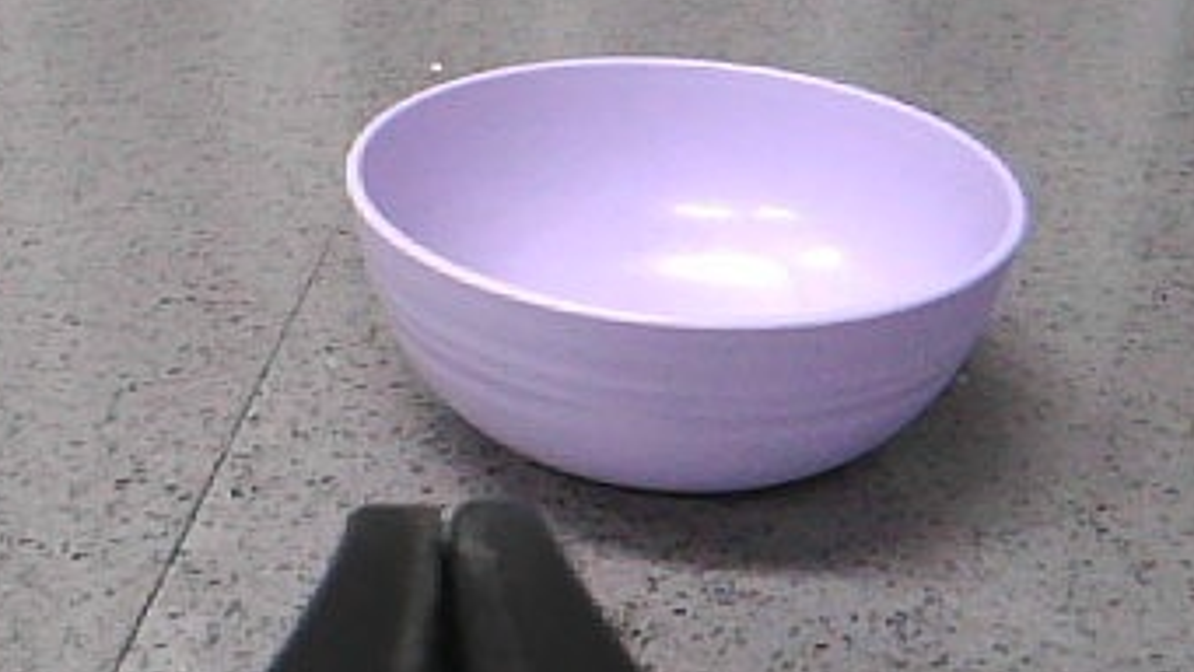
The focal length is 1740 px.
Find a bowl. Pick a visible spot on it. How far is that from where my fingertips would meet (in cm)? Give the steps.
Where the fingertips would meet: pixel (445, 634), depth ≈ 12.0 cm
Bowl: pixel (674, 271), depth ≈ 39.9 cm
Forward = object depth − fingertip depth = 39.9 − 12.0 = 27.9 cm
Right of the fingertips ≈ 5.3 cm
Down from the fingertips ≈ -1.4 cm
Distance = √(forward² + right² + down²) = √(27.9² + 5.3² + (-1.4)²) = 28.4 cm
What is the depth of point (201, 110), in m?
0.540
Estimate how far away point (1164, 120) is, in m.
0.546
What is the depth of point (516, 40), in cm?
60.8
